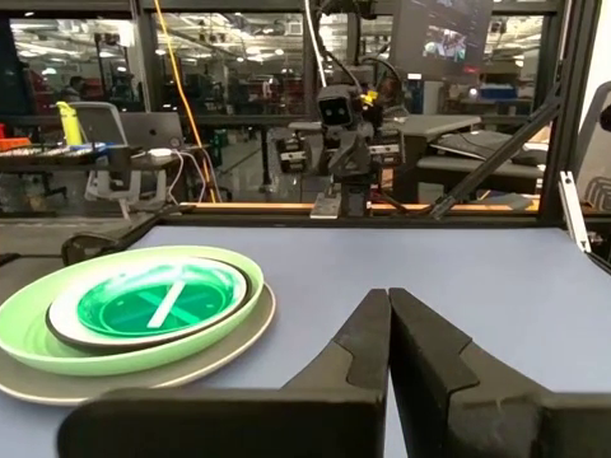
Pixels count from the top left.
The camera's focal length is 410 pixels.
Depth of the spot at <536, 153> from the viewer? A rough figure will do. It's roughly 95 cm from the lens.
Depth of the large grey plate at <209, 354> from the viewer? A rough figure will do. It's roughly 37 cm from the lens.
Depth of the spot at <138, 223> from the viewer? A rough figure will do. It's roughly 77 cm from the lens.
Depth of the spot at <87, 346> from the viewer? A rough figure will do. It's roughly 36 cm from the lens.
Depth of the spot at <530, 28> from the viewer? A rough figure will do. It's roughly 328 cm from the lens.
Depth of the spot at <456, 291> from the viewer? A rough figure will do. It's roughly 51 cm from the lens.
